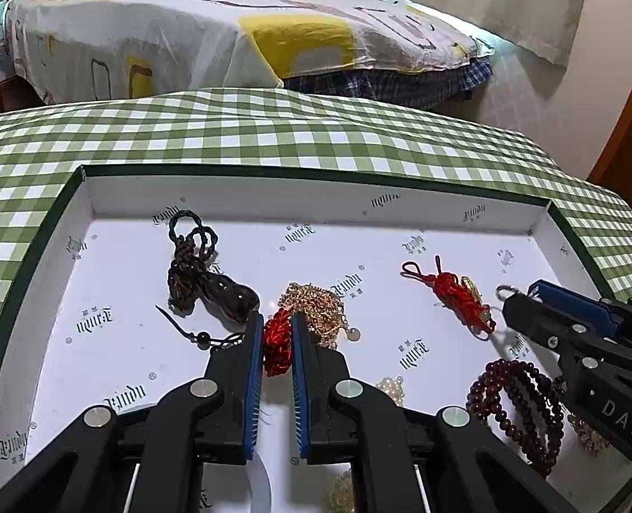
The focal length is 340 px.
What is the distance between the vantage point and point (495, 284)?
20.1 cm

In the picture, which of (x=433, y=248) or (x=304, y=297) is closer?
(x=304, y=297)

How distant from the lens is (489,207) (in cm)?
22.1

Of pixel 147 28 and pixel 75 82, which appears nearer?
pixel 147 28

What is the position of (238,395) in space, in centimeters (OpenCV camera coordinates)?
(-1.8, 3.4, 7.6)

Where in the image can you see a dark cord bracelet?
(211, 284)

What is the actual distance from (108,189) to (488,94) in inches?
67.74

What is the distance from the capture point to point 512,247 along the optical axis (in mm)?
230

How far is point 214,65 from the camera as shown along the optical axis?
0.35m

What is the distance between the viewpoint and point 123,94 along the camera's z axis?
19.70 inches

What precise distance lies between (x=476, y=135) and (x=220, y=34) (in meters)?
0.37

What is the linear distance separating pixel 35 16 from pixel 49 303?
133.7cm

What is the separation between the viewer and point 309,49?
40.9 cm

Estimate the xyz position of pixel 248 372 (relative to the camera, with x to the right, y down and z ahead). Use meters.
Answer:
(-0.017, 0.030, 0.085)

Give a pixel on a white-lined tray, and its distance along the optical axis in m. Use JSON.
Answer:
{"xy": [222, 203], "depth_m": 0.183}

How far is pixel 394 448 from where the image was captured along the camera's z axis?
0.194ft

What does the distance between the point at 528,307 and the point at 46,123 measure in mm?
389

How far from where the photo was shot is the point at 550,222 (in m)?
0.23

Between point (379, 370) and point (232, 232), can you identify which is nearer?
point (379, 370)
